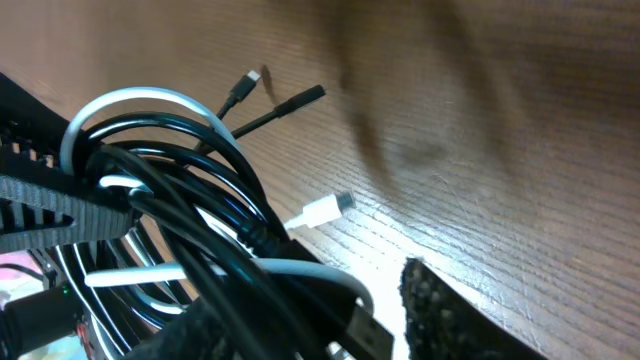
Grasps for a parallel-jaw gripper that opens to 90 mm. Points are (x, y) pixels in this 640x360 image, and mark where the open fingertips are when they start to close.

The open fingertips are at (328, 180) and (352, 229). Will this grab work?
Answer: Yes

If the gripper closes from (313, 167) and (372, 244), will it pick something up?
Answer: Yes

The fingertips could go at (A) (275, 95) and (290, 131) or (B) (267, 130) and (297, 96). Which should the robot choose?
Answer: A

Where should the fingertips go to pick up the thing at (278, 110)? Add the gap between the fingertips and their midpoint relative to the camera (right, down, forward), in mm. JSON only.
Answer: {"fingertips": [[274, 79], [292, 146]], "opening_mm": 49, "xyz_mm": [-23, -46, 224]}

